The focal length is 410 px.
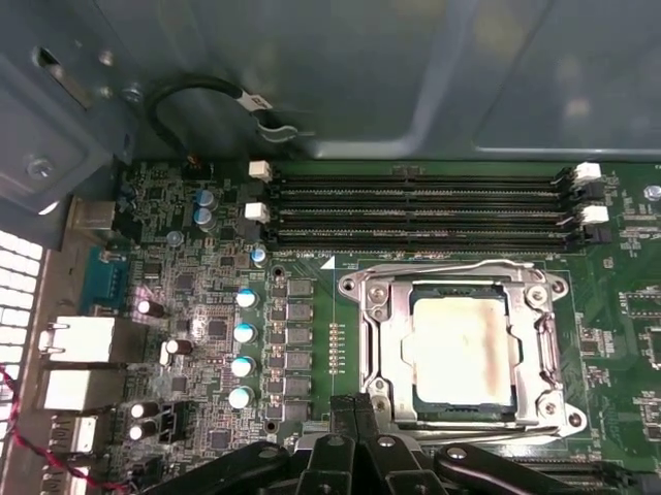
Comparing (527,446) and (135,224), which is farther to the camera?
(135,224)

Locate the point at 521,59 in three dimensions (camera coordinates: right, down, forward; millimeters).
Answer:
(65, -65, 137)

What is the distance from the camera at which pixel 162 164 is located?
0.20m

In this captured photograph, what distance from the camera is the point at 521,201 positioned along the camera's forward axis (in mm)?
192

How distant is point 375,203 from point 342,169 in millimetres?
24

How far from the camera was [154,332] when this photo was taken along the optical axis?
0.18 meters

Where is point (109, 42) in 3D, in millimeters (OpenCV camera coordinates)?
(-70, -67, 129)

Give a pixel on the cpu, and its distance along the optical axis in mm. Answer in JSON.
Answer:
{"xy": [463, 353], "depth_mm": 169}

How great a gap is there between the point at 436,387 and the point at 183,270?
0.12 metres

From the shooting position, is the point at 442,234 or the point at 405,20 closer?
the point at 405,20

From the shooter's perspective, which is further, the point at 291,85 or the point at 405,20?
the point at 291,85

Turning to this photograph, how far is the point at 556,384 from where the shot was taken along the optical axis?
16.8 centimetres

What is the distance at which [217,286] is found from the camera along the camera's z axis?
187 mm

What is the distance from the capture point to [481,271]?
0.601 feet

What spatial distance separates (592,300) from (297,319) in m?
0.13

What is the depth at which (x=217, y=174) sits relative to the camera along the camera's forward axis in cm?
20.2

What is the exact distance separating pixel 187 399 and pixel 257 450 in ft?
0.27

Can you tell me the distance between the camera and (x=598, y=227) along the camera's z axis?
173 mm
